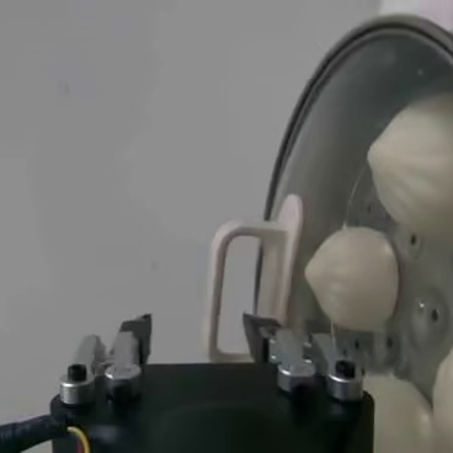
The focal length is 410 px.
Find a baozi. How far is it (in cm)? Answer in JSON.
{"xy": [352, 266], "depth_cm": 27.4}
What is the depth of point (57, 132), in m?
0.538
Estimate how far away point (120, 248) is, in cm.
56.0
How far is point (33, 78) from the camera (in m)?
0.528
